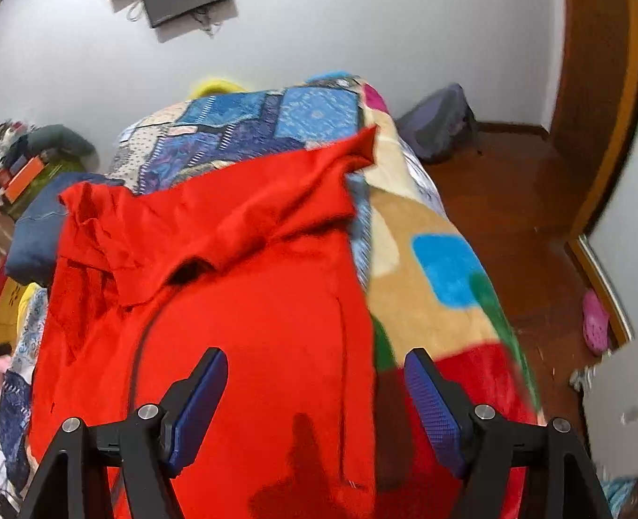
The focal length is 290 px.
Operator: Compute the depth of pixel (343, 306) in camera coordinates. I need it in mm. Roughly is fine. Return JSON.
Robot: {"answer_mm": 223}
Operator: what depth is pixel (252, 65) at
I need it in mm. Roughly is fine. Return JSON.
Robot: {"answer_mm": 1149}
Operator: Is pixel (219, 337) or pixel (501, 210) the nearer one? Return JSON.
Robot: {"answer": "pixel (219, 337)"}
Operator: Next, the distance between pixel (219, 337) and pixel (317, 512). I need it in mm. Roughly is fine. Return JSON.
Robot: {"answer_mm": 147}
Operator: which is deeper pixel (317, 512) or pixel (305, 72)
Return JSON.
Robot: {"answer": "pixel (305, 72)"}
